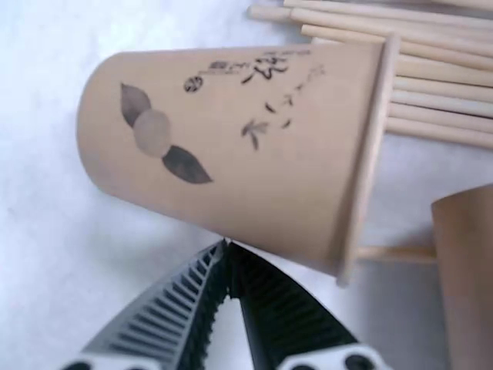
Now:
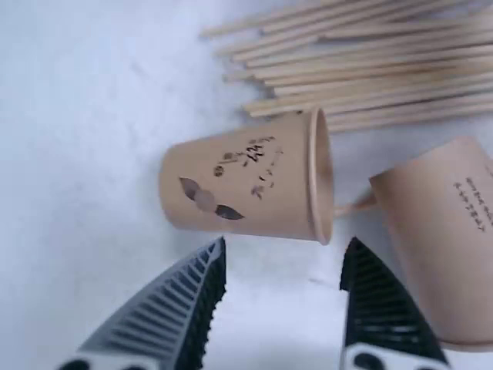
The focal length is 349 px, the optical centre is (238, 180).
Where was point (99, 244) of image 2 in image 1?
out of view
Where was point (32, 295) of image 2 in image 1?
out of view
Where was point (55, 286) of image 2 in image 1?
out of view
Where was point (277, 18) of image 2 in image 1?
out of view
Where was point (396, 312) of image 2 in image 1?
on the gripper
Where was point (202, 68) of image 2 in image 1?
out of view
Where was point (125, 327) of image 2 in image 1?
on the gripper
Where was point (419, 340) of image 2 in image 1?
on the gripper
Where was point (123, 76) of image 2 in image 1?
out of view
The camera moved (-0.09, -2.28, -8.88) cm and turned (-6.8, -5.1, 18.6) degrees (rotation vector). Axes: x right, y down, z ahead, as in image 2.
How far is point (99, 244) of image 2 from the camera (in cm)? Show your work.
Match in image 1: out of view, so can't triangulate
Depth by eye ≈ 24.7 cm
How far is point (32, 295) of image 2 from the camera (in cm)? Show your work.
Match in image 1: out of view, so can't triangulate
Depth by eye ≈ 25.9 cm
